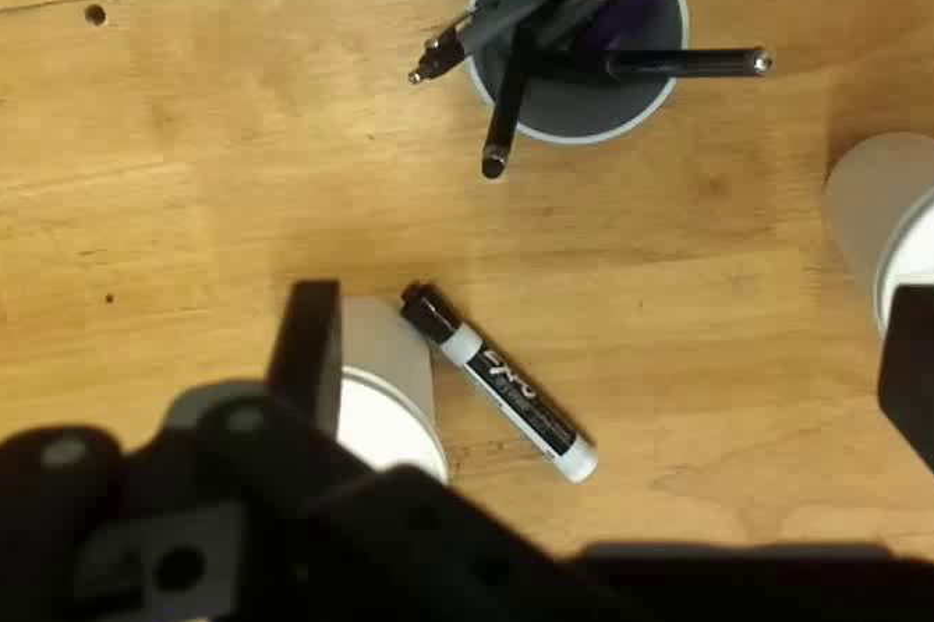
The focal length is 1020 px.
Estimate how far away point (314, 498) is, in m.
0.097
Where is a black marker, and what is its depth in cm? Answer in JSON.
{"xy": [503, 387], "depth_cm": 46.9}
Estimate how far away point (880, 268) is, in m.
0.345
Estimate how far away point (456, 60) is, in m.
0.343
